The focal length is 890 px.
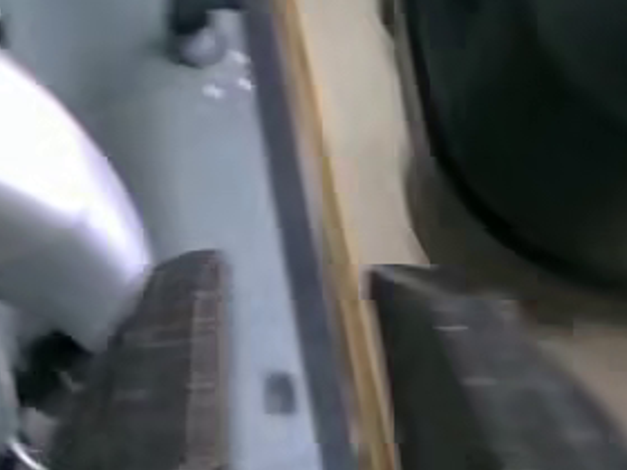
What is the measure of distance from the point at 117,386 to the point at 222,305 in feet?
0.050

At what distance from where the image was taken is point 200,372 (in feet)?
0.270

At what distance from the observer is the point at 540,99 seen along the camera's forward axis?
4.27 inches

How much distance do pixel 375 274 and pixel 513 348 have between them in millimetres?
28

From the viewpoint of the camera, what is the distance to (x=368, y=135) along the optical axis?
16.9cm

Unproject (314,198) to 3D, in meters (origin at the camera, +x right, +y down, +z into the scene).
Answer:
(0.000, -0.007, 0.164)

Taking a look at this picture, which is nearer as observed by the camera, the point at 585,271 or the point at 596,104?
the point at 596,104

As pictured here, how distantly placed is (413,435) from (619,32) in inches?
2.05

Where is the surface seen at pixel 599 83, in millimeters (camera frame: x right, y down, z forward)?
(32, -17, 104)

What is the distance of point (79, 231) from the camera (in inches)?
17.76

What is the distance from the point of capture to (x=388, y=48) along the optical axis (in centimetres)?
17.9

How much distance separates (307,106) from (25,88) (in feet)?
0.961

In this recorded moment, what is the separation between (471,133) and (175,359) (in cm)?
5.5

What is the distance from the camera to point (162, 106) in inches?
44.01

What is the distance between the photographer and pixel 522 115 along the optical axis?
0.112 m

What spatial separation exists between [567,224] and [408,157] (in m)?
0.054

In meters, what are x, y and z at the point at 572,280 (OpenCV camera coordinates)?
(0.037, 0.006, 0.130)

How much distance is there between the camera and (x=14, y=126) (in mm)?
409

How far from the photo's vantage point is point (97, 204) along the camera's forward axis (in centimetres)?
46.1
